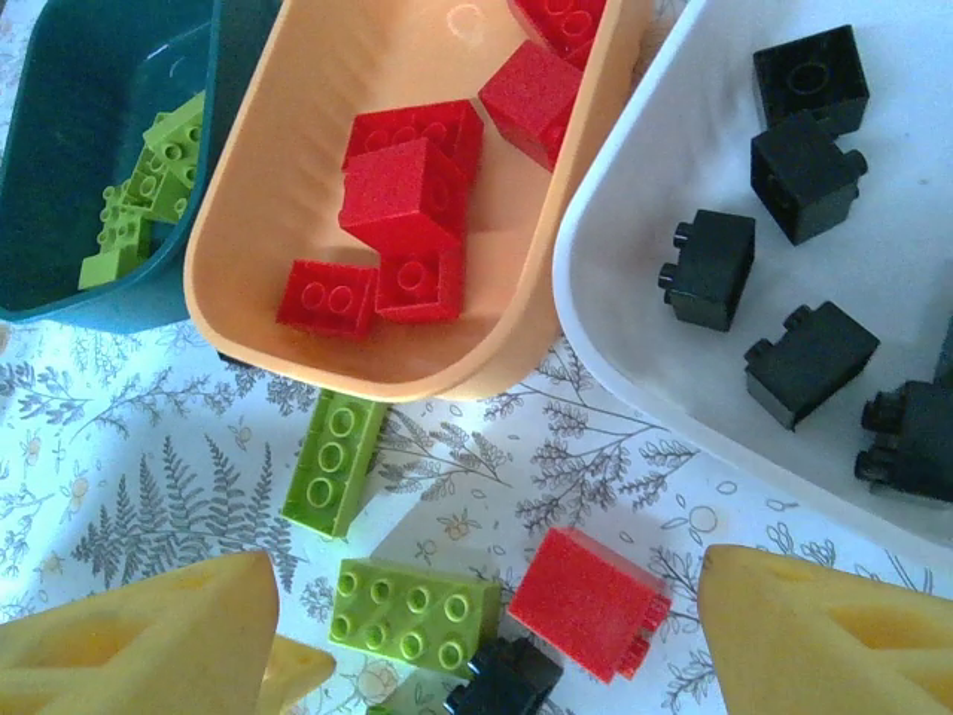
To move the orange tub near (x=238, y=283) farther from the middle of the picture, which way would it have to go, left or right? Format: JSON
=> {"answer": "left"}
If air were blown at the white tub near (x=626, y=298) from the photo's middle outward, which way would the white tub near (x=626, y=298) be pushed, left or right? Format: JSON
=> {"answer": "right"}
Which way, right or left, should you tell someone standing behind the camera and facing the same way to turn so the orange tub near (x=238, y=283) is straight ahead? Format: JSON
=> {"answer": "left"}
